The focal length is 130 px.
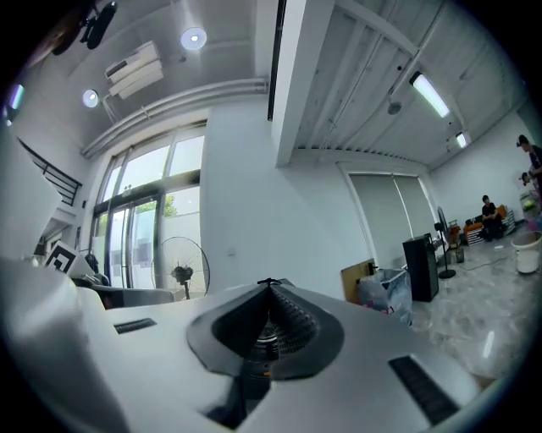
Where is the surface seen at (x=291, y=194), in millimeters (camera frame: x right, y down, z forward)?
(282, -353, 1770)

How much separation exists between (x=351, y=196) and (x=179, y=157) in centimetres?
336.5

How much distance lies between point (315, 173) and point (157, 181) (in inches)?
113.83

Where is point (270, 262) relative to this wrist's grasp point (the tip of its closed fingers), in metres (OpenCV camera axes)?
(-0.008, 0.471, 1.381)

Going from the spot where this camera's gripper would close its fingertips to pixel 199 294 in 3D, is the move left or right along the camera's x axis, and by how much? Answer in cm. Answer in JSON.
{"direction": "left", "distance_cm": 80.2}

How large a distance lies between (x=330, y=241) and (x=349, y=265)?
17.71 inches

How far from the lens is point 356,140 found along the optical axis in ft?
5.830

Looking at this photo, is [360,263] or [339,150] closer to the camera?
[360,263]

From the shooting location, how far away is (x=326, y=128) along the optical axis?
5.017 ft

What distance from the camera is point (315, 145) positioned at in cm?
185.5

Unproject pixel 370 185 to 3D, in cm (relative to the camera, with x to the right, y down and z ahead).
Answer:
(202.2, -68.7, 219.3)

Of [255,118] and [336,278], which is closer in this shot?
[336,278]

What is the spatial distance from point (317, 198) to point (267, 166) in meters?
0.894

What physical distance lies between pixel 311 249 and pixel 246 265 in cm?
82.5

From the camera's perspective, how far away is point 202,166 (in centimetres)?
177.3

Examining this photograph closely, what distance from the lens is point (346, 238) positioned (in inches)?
65.52

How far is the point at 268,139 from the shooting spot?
203.7 centimetres

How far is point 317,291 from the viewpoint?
1432 millimetres

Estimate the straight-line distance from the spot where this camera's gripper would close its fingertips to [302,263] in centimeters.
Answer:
154.8

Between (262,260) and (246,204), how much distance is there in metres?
0.759

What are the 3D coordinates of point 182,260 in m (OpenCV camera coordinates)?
(-0.974, 0.449, 1.194)

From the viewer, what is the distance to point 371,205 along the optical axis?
2.051 metres

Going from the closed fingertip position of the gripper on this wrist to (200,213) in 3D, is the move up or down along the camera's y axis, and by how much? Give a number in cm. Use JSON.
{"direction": "up", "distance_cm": 12.6}

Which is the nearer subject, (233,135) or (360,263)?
(360,263)

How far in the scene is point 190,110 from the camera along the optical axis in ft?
6.994
